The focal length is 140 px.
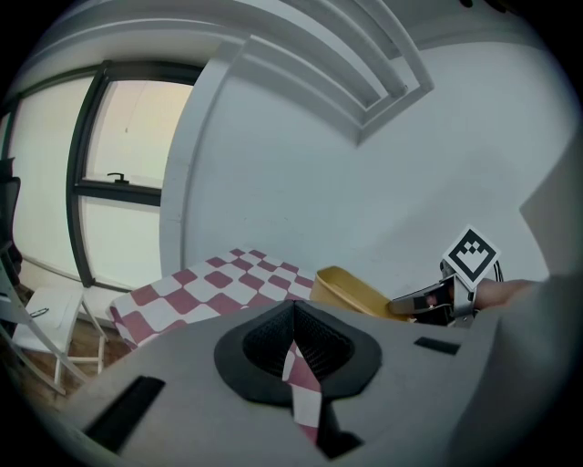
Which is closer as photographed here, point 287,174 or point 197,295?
point 197,295

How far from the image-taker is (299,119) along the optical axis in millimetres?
625

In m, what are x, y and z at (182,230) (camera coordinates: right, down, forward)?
(-0.519, -0.015, 0.555)

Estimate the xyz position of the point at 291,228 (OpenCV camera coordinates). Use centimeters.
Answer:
(-0.5, -3.1, 83.8)

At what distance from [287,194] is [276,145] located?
0.269 m

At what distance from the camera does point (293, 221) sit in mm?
830

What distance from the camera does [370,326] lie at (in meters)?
0.066

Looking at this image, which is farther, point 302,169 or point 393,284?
point 302,169

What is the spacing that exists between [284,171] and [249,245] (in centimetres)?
45.6

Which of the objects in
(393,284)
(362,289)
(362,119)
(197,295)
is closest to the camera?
(362,289)

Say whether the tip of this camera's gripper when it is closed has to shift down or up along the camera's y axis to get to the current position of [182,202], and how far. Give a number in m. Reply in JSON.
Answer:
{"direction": "up", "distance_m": 0.187}

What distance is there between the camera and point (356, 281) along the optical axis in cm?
25.4

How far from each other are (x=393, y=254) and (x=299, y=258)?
581 millimetres

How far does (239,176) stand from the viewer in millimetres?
612

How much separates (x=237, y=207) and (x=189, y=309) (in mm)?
506

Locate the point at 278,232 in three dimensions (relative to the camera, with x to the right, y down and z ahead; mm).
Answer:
(-80, -8, 808)

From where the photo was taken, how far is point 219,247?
68.1 centimetres

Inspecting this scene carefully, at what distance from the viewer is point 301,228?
0.870m

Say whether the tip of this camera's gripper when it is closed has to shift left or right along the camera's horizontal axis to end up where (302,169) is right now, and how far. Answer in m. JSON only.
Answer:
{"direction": "right", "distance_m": 0.055}

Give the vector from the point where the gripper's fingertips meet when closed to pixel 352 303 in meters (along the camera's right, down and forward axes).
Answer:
(0.069, 0.036, 0.048)

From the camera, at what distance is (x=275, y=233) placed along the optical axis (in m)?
0.802

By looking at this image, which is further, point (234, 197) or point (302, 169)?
point (302, 169)

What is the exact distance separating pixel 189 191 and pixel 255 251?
429 mm

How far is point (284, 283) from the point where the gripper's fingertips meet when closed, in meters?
0.420

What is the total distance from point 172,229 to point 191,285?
1.144ft

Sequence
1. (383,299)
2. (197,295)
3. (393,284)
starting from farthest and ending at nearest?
(393,284)
(197,295)
(383,299)

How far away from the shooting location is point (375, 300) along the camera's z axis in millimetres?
225
